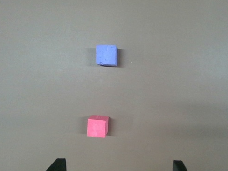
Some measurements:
You're trying to reach the pinkish-red cube @ x=97, y=126. Move left or right? Format: JSON
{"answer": "left"}
How far does the hand need to go straight ahead to be even with the pinkish-red cube @ x=97, y=126? Measure in centimeters. Format: JSON
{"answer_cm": 42}
